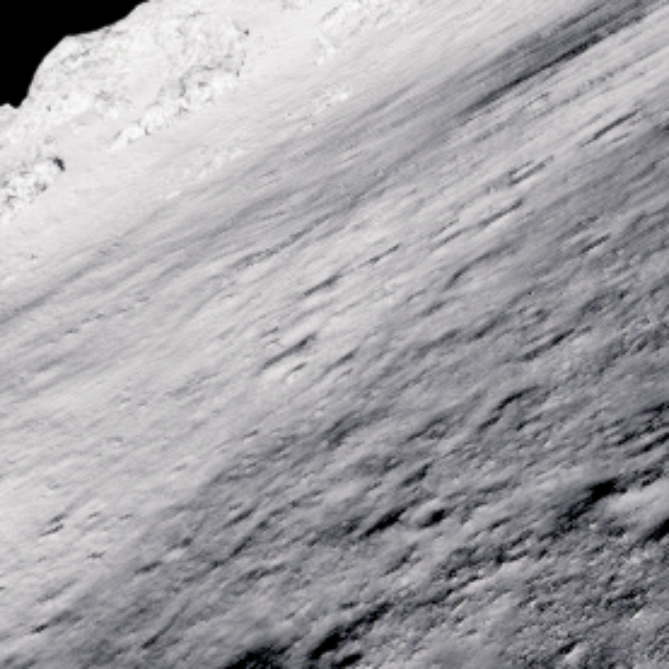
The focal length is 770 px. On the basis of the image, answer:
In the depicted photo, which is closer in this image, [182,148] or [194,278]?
[194,278]

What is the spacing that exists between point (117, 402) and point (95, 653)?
1243 cm

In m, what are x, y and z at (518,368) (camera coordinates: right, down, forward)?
(2.60, 0.53, 11.15)

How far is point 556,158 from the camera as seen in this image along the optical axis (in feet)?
59.9

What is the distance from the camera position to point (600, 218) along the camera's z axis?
13.7 metres

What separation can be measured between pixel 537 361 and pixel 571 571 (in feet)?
14.7

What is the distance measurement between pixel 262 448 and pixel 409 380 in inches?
145

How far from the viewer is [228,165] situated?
5188 centimetres

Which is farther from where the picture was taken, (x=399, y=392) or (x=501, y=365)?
(x=399, y=392)

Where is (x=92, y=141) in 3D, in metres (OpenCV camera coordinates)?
(-19.66, -15.23, 65.24)

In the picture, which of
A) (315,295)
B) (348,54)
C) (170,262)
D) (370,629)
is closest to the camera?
(370,629)

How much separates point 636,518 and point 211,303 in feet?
70.1

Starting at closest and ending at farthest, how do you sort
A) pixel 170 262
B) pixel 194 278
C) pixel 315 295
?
pixel 315 295, pixel 194 278, pixel 170 262

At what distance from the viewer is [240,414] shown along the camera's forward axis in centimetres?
1794

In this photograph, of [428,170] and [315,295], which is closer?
[315,295]

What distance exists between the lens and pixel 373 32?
58668mm

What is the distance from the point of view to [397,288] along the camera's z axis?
17861mm

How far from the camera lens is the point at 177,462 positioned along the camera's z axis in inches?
699

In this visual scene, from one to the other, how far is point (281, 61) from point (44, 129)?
23505 mm

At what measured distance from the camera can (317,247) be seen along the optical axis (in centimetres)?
2500

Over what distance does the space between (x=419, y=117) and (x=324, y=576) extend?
2868cm

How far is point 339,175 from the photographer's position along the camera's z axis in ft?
108

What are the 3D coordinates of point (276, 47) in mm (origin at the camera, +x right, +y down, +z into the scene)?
(-4615, -21673, 63978)
